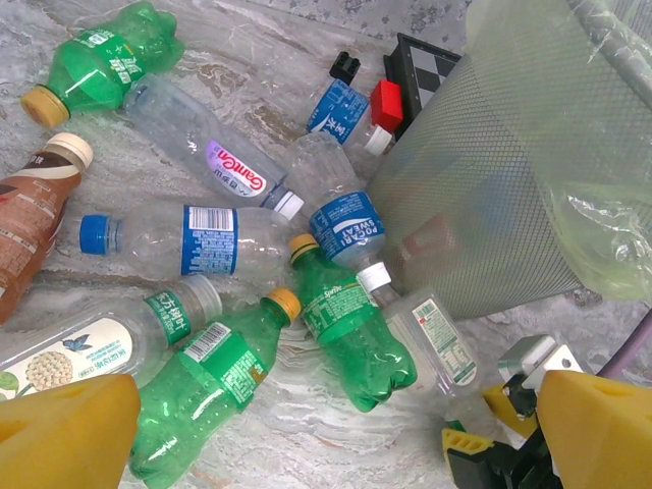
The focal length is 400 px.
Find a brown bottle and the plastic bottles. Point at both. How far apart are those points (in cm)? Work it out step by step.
Brown bottle: at (32, 218), depth ≈ 26.9 cm
Plastic bottles: at (219, 241), depth ≈ 31.0 cm
Gap in the image plane ≈ 11.8 cm
Depth gap = 31.0 - 26.9 = 4.1 cm
Straight-line distance = √(gap in the image plane² + depth gap²) = √(11.8² + 4.1²) = 12.5 cm
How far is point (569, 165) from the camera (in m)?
0.221
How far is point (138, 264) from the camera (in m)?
0.303
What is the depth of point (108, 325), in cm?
25.2
